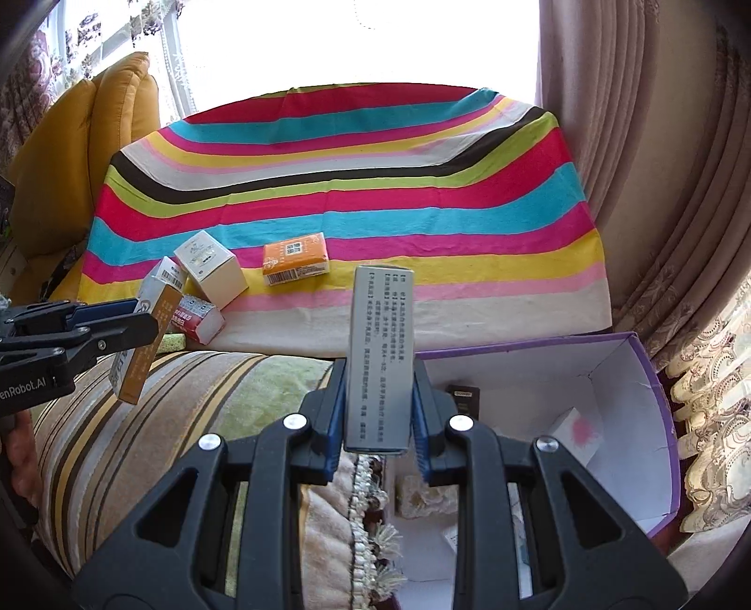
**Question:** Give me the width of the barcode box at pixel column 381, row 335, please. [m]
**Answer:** 0.023 m.

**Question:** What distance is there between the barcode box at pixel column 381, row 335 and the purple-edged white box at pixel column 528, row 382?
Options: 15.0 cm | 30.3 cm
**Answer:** 30.3 cm

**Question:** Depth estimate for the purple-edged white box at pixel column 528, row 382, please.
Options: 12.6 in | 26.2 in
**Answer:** 12.6 in

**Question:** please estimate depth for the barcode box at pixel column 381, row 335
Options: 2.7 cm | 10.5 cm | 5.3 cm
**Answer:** 10.5 cm

